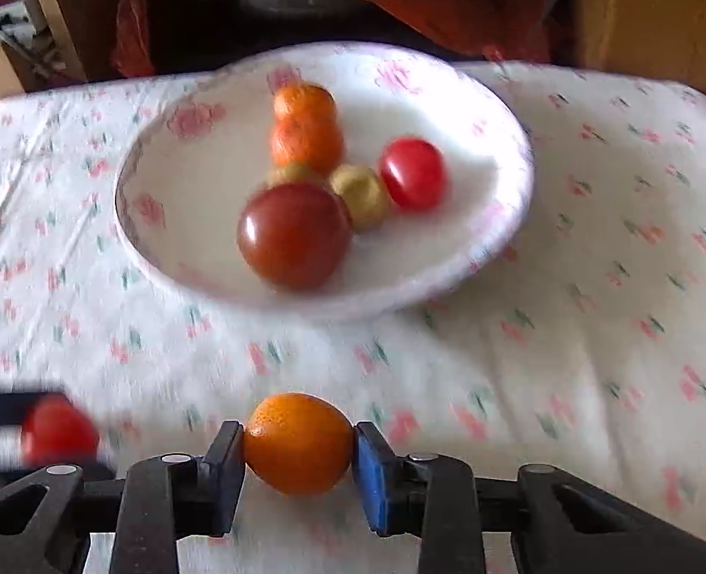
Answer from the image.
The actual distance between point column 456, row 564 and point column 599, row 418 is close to 13.0 centimeters.
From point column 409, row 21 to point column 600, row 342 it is 25.1 centimeters.
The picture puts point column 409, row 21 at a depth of 32.8 centimeters.
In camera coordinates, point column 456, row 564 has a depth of 6.3 centimeters.
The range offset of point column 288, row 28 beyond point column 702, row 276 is 19.1 centimeters.
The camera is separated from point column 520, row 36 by 37.2 centimeters.
